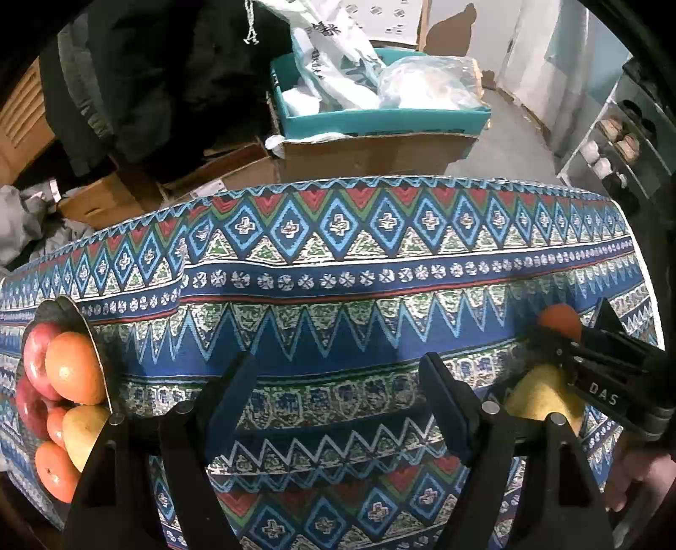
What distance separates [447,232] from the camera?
19.3 cm

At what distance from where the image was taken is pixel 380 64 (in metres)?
0.321

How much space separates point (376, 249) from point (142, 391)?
0.215m

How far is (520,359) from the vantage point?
0.552ft

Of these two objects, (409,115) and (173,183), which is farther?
(173,183)

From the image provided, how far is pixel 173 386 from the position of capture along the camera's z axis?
14.2cm

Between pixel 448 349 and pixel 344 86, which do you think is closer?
pixel 448 349

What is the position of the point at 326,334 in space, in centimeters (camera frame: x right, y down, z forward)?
(-0.6, 3.1, 16.5)

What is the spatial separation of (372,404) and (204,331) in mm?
114

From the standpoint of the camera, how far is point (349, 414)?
146 mm

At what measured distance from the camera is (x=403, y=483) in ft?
0.430

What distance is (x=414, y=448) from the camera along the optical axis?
0.465 ft

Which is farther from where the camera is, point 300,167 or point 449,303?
point 300,167

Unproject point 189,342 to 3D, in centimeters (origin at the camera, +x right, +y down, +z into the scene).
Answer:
(-9.0, 3.5, 13.8)

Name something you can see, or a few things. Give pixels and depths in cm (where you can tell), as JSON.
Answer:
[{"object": "shoe rack", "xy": [613, 140]}, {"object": "dark bowl", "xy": [91, 334]}, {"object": "teal box", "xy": [380, 121], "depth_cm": 30.6}]

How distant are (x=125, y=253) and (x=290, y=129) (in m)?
0.251

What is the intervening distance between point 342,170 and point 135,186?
595mm

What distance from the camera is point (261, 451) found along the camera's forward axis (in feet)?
0.409
